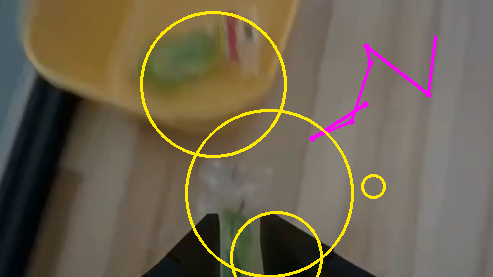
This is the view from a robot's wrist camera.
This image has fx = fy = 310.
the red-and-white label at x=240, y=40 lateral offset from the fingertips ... 8 mm right
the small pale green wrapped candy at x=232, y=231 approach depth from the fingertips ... 38 mm
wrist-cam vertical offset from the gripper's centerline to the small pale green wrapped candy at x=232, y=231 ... 24 mm down
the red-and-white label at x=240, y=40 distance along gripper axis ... 91 mm
